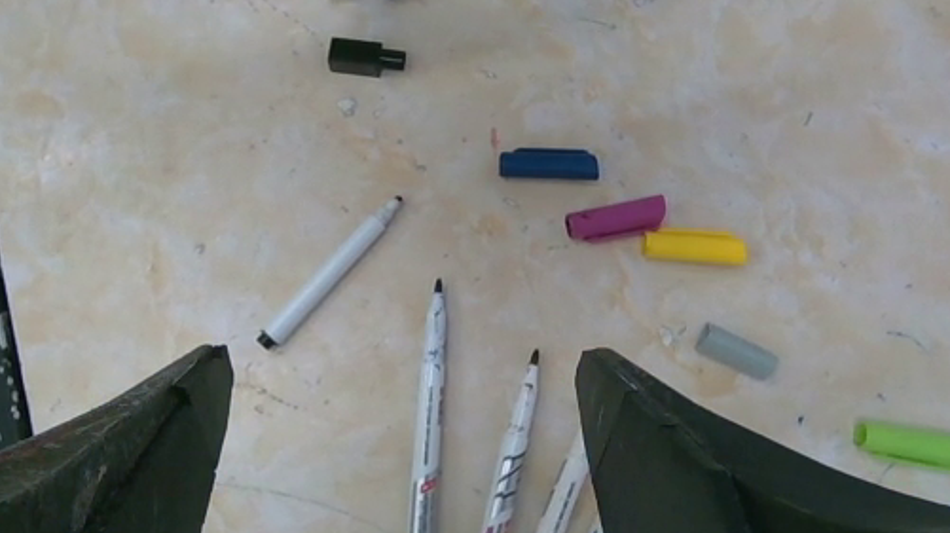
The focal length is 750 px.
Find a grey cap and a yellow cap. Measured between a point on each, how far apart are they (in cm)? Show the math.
Grey cap: at (738, 349), depth ≈ 29.9 cm
Yellow cap: at (694, 249), depth ≈ 30.8 cm
Difference across the image ≈ 4.3 cm
Depth difference = 30.8 - 29.9 = 0.9 cm
Distance = sqrt(difference across the image^2 + depth difference^2) = sqrt(4.3^2 + 0.9^2) = 4.4 cm
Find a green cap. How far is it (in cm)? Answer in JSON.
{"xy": [913, 446], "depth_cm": 29.1}
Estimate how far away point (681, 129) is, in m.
0.33
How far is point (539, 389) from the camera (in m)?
0.31
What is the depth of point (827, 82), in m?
0.33
